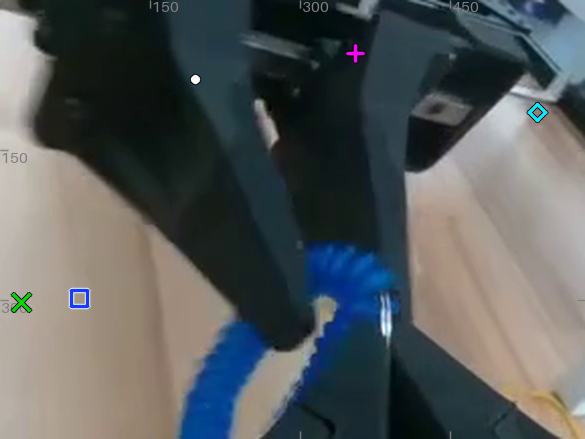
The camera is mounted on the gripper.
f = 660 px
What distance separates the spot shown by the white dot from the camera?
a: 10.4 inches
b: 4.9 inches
b
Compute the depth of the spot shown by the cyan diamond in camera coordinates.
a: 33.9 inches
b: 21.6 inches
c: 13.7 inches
b
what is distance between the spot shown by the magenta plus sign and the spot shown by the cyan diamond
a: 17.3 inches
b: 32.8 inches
a
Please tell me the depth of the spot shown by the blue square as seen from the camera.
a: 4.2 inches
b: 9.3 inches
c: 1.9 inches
b
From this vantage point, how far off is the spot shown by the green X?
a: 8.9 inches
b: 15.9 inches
a
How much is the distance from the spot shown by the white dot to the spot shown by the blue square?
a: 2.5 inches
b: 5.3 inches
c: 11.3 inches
b
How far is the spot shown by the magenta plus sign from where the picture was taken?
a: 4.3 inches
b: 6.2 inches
b
